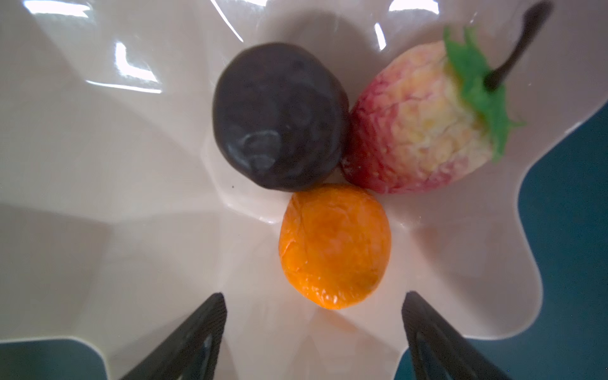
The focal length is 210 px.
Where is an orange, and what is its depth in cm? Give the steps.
Position in the image: (334, 240)
Edge pixels: (279, 246), (390, 246)
Apparent size = 390 - 279 = 111 px
True size ≈ 5.5 cm
Distance from the camera = focal length · true size / apparent size = 210 · 5.5 / 111 = 10.4 cm
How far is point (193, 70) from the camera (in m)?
0.11
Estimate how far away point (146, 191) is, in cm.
11.7
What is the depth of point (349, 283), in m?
0.10
